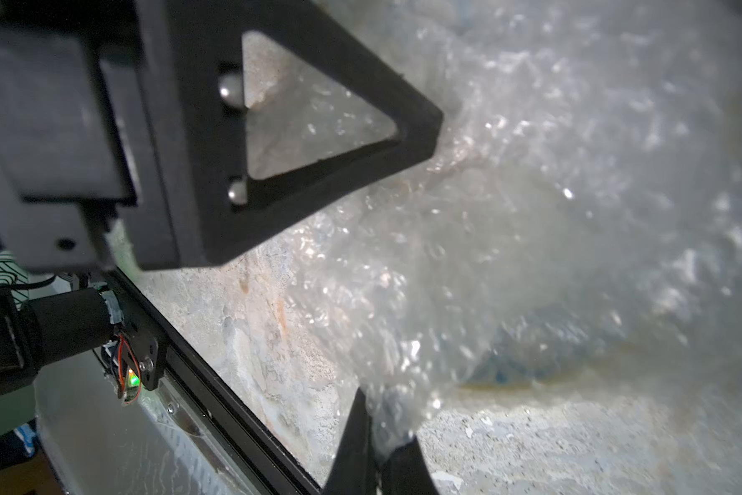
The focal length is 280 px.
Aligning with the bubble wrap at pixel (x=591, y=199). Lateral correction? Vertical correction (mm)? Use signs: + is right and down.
[84, -53]
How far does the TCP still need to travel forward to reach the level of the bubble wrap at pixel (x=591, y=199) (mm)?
43
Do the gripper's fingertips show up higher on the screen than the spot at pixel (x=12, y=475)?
yes
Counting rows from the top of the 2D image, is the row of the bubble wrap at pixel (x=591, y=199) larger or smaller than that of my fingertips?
smaller
